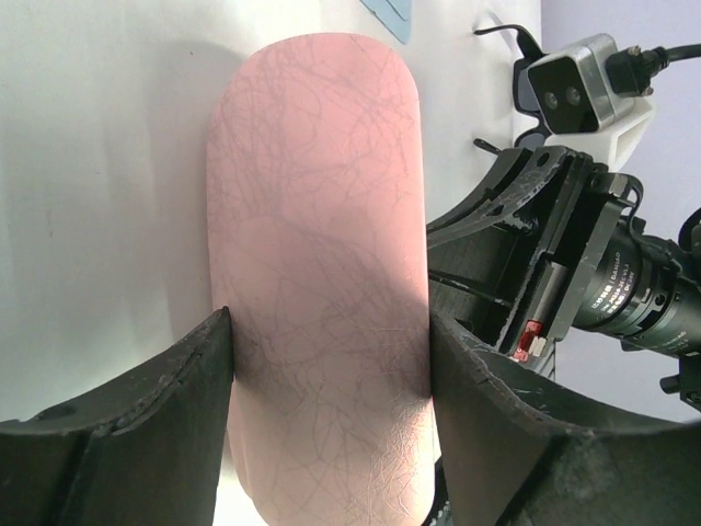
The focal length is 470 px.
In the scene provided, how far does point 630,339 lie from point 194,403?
0.24m

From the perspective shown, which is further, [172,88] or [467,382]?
[172,88]

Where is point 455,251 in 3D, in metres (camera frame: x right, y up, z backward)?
(0.050, 0.006, -0.230)

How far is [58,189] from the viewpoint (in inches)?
4.92

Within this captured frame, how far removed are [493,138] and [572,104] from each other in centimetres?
25.2

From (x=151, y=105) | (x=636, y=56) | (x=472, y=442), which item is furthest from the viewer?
(x=636, y=56)

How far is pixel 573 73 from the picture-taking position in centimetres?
23.0

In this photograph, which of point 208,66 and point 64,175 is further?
point 208,66

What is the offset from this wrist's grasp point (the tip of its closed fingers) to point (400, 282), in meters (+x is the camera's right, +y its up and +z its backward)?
(0.019, 0.013, 0.019)

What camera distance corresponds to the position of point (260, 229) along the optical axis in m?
0.13

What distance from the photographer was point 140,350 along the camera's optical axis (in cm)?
14.6

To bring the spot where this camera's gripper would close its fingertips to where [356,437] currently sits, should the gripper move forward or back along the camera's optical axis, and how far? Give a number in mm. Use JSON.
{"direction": "back", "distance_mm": 20}

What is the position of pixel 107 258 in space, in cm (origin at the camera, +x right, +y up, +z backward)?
(-7.1, 0.1, -13.7)

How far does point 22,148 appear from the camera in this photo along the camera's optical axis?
0.12 meters

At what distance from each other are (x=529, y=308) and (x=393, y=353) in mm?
115

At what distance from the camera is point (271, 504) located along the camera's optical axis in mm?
135

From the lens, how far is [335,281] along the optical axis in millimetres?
128

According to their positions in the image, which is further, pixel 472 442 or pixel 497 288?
pixel 497 288

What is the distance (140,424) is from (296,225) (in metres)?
0.07

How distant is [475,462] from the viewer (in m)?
0.10

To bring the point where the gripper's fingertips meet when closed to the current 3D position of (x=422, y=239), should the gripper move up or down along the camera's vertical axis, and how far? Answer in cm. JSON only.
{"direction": "up", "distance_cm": 2.5}

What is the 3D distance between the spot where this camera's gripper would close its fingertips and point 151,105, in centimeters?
9.0

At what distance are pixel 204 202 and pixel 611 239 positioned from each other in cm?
19.3

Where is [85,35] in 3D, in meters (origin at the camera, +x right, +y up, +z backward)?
(-0.075, 0.064, -0.132)

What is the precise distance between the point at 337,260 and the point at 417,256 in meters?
0.02

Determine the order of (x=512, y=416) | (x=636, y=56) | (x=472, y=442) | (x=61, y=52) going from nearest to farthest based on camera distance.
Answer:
(x=512, y=416)
(x=472, y=442)
(x=61, y=52)
(x=636, y=56)

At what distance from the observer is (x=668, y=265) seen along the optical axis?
0.24m
